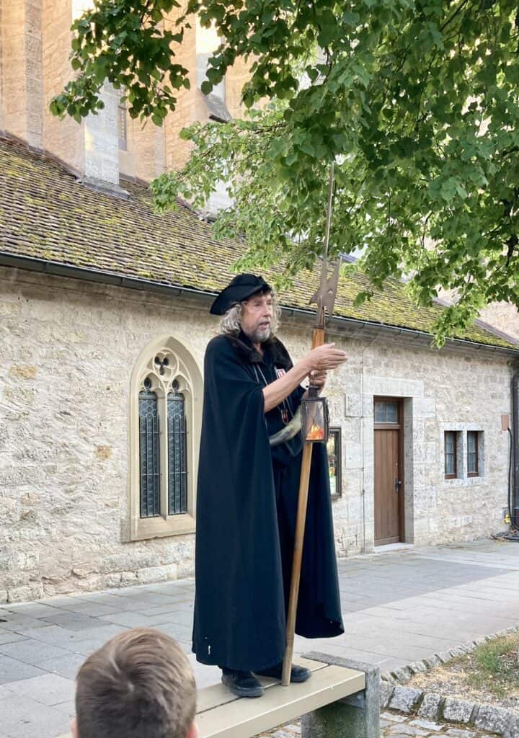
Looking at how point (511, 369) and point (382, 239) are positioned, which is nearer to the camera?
point (382, 239)

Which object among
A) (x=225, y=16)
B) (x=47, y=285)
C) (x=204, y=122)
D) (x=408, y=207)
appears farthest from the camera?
(x=204, y=122)

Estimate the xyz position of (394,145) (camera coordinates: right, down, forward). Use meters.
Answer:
(0.86, -1.42, 5.18)

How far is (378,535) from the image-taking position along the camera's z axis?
517 inches

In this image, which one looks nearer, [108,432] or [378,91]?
[378,91]

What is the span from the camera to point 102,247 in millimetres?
9289

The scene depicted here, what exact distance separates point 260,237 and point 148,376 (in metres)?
2.53

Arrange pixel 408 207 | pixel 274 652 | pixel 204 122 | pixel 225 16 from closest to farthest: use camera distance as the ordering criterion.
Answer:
pixel 274 652
pixel 225 16
pixel 408 207
pixel 204 122

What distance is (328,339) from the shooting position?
11781 millimetres

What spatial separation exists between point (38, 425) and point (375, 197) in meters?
4.27

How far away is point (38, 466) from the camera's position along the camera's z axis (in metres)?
8.13

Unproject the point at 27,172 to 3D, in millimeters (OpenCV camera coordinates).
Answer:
(-3202, -2706, 11219)

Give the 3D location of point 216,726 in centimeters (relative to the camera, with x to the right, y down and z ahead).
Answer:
(-15, 124, 283)

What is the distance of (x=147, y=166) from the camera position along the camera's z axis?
1416cm

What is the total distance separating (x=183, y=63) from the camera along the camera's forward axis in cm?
1446

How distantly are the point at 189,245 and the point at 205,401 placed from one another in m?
8.34

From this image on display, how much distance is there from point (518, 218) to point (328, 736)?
409 cm

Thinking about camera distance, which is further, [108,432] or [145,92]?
[108,432]

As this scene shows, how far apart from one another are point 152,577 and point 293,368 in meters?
6.58

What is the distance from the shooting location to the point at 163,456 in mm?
9641

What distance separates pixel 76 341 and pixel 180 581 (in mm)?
3040

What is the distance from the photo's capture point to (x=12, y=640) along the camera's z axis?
6.42 meters

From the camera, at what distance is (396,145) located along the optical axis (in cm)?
518
